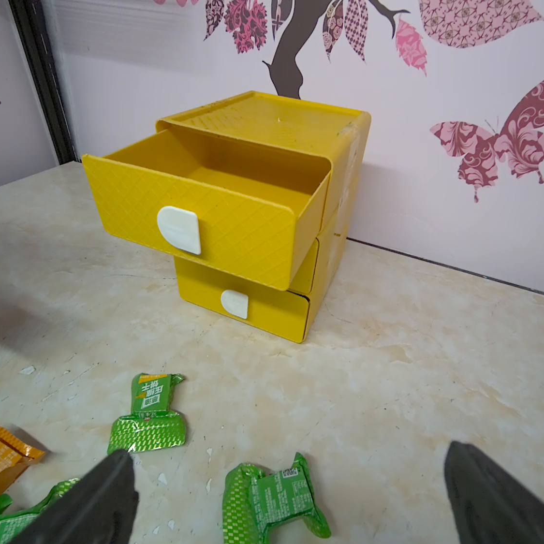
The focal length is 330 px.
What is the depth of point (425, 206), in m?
0.606
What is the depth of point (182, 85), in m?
0.669
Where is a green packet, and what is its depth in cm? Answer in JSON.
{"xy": [263, 500], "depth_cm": 26.9}
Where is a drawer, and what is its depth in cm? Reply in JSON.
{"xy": [276, 311], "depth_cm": 39.4}
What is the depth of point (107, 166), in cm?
25.4
